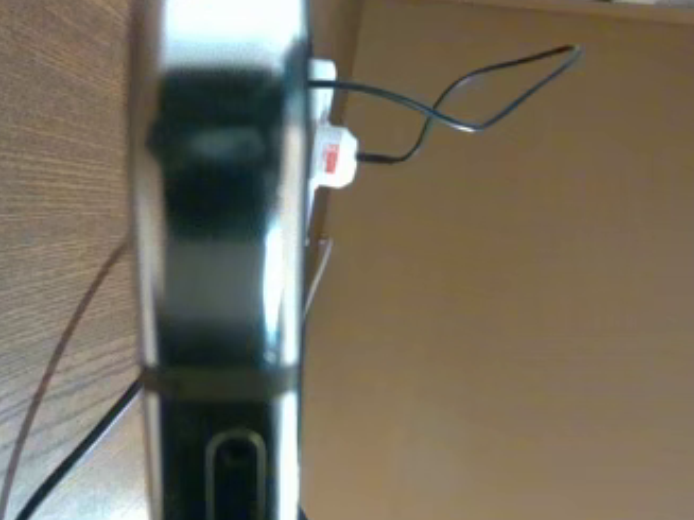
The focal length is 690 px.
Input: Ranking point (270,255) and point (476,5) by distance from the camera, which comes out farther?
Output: I think point (476,5).
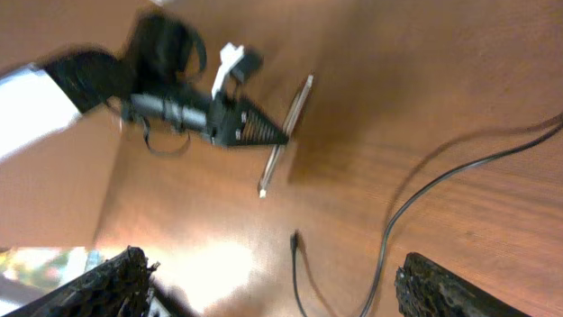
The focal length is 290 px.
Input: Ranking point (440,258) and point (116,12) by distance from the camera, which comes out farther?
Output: I think point (116,12).
